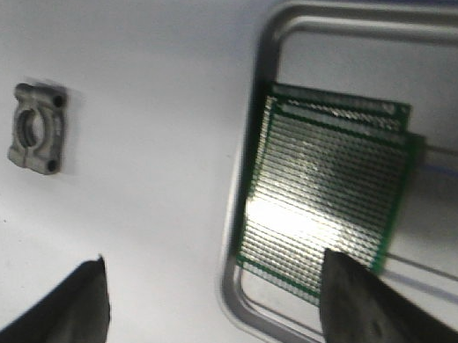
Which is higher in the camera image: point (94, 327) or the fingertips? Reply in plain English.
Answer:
In the camera image, the fingertips appear higher than point (94, 327).
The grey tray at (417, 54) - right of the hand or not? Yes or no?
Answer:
yes
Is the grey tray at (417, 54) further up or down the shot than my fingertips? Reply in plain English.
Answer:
In the shot, the grey tray at (417, 54) appears further up.
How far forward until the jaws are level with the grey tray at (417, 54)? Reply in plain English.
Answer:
The forward offset of the grey tray at (417, 54) from the gripper's fingertips along the tool axis is 6.6 centimeters.
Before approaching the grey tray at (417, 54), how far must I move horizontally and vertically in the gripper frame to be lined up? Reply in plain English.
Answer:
In gripper coordinates, pointing the fingers straight at the grey tray at (417, 54) calls for a shift of 7.4 centimeters right and 5.4 centimeters up.
